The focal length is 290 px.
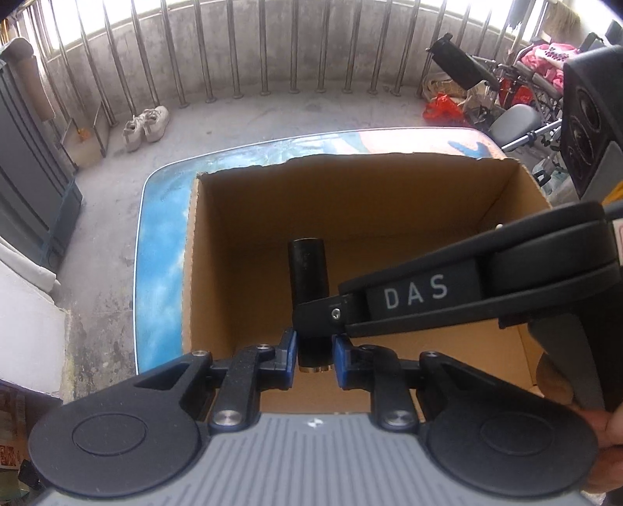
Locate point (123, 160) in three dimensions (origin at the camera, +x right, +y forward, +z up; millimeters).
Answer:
(-850, 1027, 466)

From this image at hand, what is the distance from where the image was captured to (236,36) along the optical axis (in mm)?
1015

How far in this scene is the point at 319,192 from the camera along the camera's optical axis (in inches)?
9.38

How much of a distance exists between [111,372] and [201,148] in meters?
0.906

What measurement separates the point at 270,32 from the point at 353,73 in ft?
1.605

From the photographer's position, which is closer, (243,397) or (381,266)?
(243,397)

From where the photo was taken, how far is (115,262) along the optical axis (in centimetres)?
77.7

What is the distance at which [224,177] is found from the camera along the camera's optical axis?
203 millimetres

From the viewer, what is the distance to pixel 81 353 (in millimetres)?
626

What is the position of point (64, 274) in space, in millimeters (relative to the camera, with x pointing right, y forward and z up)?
(-876, 737, -31)

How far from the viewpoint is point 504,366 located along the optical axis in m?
0.238

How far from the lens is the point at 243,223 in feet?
0.827

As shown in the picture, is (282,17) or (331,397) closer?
(331,397)

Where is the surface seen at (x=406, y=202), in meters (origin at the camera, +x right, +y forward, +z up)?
(0.087, 0.264, 0.060)

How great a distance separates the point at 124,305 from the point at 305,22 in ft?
4.532

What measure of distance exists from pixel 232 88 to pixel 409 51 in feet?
3.087

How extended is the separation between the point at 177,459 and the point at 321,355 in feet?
0.329

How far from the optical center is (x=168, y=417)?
0.056 meters

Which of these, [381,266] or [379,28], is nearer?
[381,266]

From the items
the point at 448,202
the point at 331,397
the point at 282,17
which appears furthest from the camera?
the point at 282,17

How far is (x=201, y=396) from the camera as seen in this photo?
0.261ft

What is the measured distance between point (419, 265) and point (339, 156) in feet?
0.513

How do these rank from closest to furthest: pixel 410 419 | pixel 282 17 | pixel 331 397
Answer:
pixel 410 419 → pixel 331 397 → pixel 282 17
